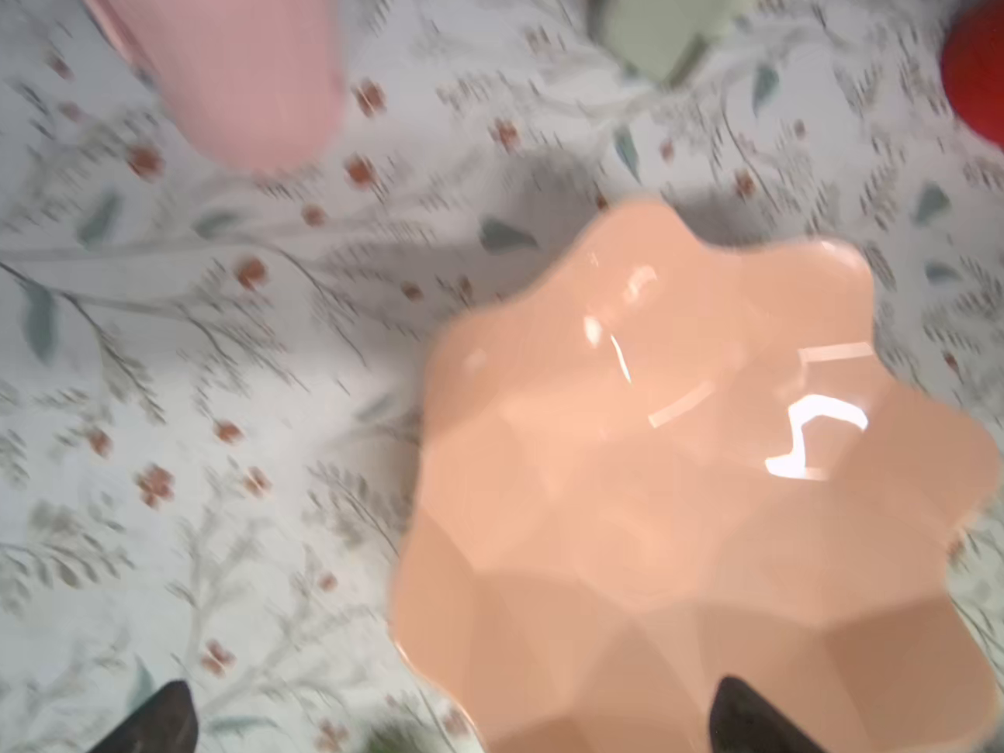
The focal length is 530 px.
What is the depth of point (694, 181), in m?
0.293
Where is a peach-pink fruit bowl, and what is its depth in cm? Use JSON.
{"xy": [700, 502], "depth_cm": 26.5}
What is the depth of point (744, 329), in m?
0.243
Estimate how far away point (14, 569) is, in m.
0.232
